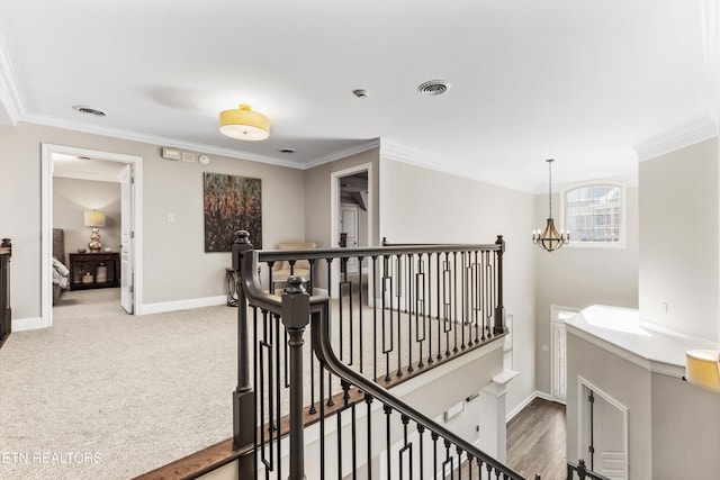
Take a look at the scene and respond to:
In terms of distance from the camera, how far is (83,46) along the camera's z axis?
232 centimetres

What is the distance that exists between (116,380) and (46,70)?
8.05ft

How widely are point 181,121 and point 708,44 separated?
4.59 m

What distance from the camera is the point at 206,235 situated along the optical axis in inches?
191

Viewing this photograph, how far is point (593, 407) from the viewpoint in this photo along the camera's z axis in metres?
4.50

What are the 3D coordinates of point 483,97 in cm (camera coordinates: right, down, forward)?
(116, -135, 319)

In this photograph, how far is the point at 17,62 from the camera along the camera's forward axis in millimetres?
2533

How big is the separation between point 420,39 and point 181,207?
380cm

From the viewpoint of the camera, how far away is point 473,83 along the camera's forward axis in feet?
9.53

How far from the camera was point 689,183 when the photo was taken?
4031 millimetres

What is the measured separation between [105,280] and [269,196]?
443 centimetres

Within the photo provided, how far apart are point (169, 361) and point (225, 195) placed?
2.86 meters

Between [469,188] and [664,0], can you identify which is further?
[469,188]

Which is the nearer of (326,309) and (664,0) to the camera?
(326,309)

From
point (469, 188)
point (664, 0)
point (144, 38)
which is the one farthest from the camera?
point (469, 188)

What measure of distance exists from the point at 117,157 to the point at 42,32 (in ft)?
7.29

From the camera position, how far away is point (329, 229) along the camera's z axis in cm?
539

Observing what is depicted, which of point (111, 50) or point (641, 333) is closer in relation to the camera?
point (111, 50)

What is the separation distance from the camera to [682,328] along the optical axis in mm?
4102

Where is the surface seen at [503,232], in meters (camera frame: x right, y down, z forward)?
(2.99, -0.16, 7.04)

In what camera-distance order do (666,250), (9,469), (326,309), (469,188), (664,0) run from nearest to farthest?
(326,309) < (9,469) < (664,0) < (666,250) < (469,188)

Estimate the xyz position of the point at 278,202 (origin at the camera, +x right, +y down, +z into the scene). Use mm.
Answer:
(-1342, -611, 5551)

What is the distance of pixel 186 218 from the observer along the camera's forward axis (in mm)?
4664
